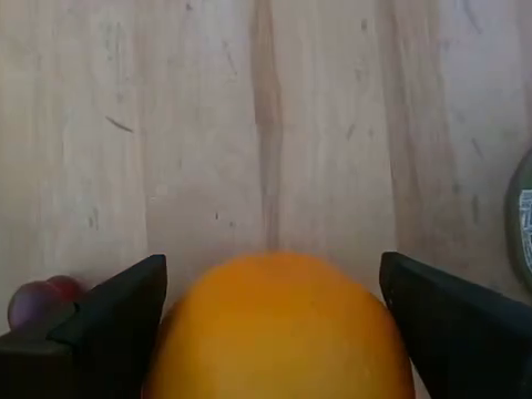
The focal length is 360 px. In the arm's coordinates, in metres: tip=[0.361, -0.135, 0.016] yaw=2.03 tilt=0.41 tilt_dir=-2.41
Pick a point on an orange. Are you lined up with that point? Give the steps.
Orange: at (278, 326)
Going straight down, the gripper lands at: (273, 266)
Gap right in the image ≈ 0.002 m
Gap up in the image ≈ -0.009 m
Image right, in the arm's axes = (cos(yaw), sin(yaw)) = (cos(2.03), sin(2.03)) = (-0.443, 0.896)
Image up, in the arm's axes = (-sin(yaw), cos(yaw)) = (-0.896, -0.443)
Move = gap right × image right + gap up × image up = 0.002 × (-0.443, 0.896) + (-0.009) × (-0.896, -0.443) = (0.007, 0.006) m
Target = tip + move = (0.361, -0.135) + (0.007, 0.006) = (0.368, -0.129) m
Distance to move = √(0.007² + 0.006²) = 0.009 m
Lined up (within 0.02 m)? 0.009 < 0.02, so yes
